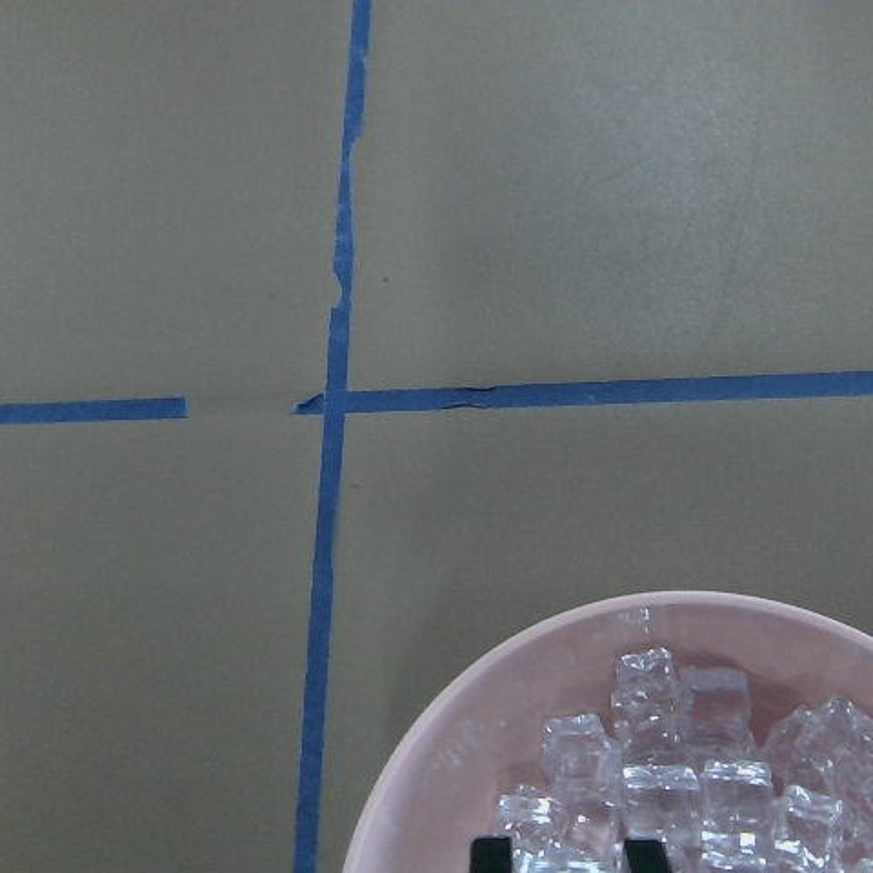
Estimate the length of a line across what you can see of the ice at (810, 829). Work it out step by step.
Real size ≈ 1.9 cm
Opposite edges: (777, 829), (841, 829)
Size in pixels = 841 - 777 = 64 px
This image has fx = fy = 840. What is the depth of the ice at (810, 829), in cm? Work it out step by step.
Distance = focal length * real size / size in pixels = 840 * 1.9 / 64 = 24.9 cm
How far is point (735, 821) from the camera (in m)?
0.27
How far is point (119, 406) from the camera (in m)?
0.40
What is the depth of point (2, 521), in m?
0.39
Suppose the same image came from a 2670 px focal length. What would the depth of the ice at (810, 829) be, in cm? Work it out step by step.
Distance = focal length * real size / size in pixels = 2670 * 1.9 / 64 = 79.3 cm
